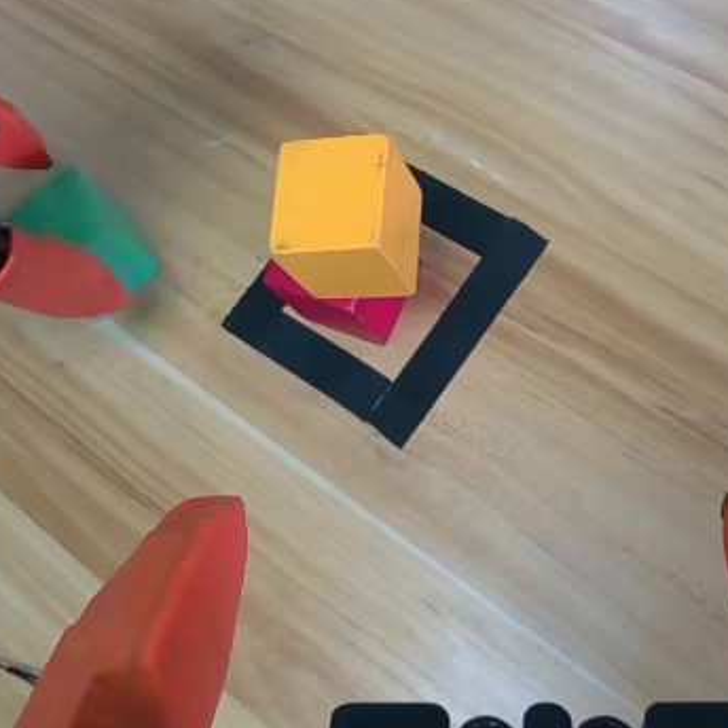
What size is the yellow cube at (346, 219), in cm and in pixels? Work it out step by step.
Actual size ≈ 5.3 cm
Edges: (346, 138), (346, 297)
Size in the image = 297 - 138 = 159 px
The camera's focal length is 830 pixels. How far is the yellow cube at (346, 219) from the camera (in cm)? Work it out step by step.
Depth = focal length * actual size / size in the image = 830 * 5.3 / 159 = 27.7 cm
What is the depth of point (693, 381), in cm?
30.9
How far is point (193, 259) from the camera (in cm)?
37.0
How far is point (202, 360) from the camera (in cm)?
35.9
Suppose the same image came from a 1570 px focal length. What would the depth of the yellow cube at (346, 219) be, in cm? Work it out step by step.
Depth = focal length * actual size / size in the image = 1570 * 5.3 / 159 = 52.3 cm
